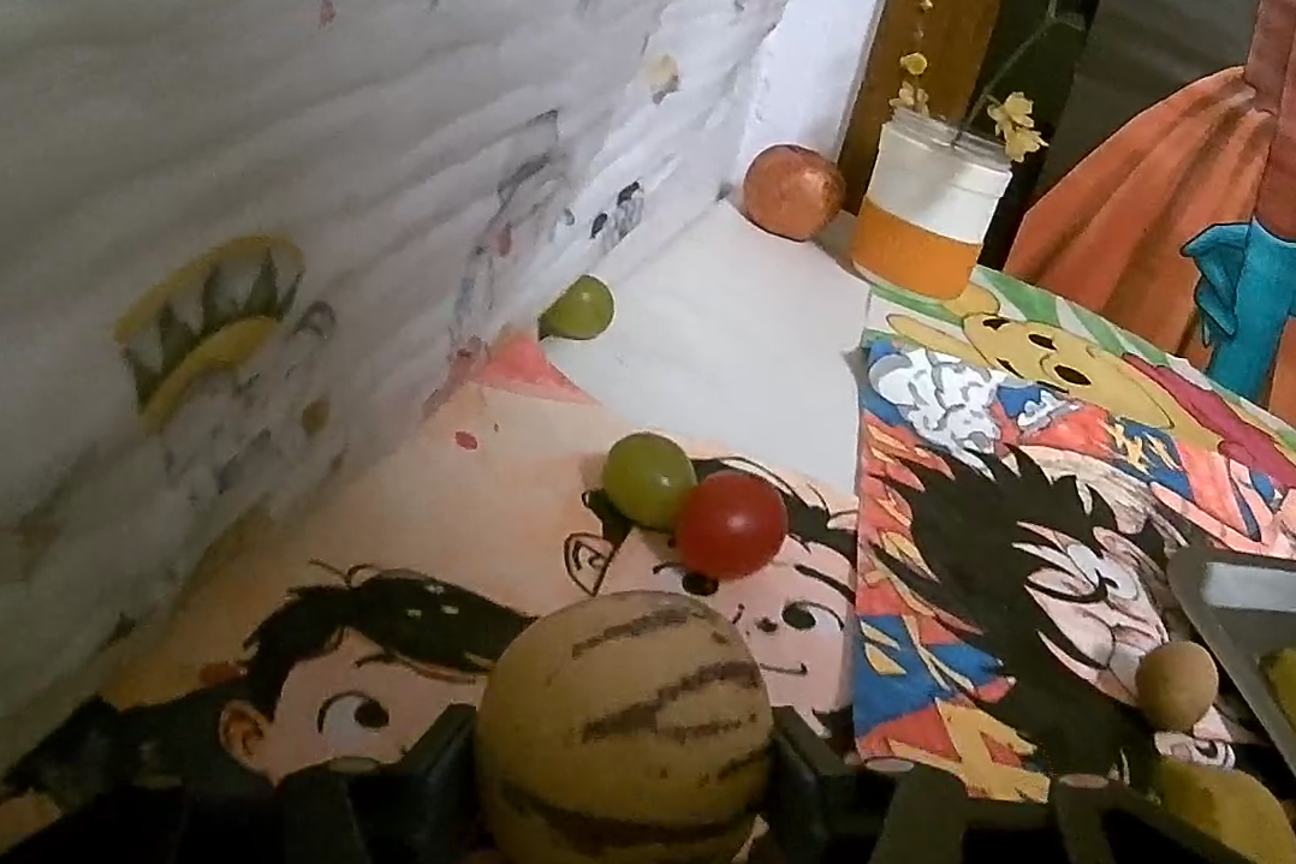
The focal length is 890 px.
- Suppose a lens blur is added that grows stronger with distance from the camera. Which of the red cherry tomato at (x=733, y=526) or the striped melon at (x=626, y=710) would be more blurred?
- The red cherry tomato
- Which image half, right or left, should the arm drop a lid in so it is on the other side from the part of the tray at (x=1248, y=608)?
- Left
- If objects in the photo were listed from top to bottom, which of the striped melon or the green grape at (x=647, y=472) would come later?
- The striped melon
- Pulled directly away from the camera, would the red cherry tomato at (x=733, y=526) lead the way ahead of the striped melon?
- Yes
